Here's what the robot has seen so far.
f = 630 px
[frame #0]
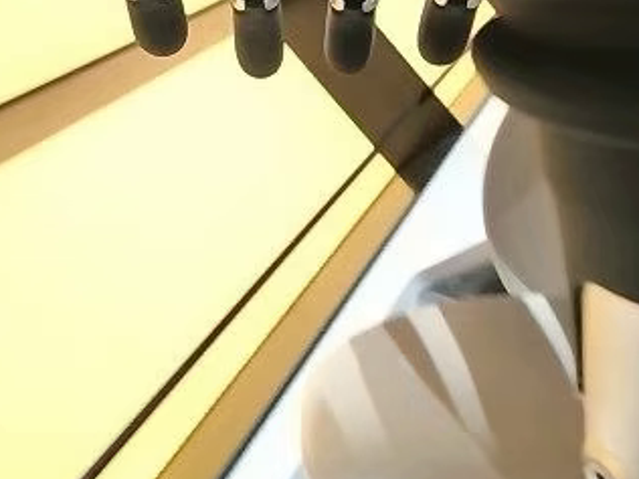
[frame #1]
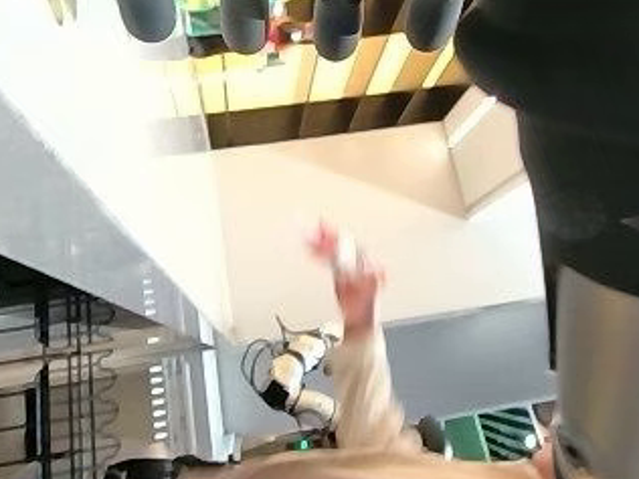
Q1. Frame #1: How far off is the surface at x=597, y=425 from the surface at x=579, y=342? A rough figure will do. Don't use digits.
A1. Two centimetres.

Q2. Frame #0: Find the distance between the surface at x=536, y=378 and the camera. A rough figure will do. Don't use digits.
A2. Thirteen centimetres.

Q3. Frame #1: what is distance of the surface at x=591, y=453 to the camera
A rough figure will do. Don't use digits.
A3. Eleven centimetres.

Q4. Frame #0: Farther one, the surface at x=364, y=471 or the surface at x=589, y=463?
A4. The surface at x=364, y=471.

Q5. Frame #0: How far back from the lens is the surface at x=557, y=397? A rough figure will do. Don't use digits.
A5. Thirteen centimetres.

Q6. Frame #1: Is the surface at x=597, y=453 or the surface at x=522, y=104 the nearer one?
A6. The surface at x=522, y=104.

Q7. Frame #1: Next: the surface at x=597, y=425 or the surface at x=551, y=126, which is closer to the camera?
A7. The surface at x=551, y=126.

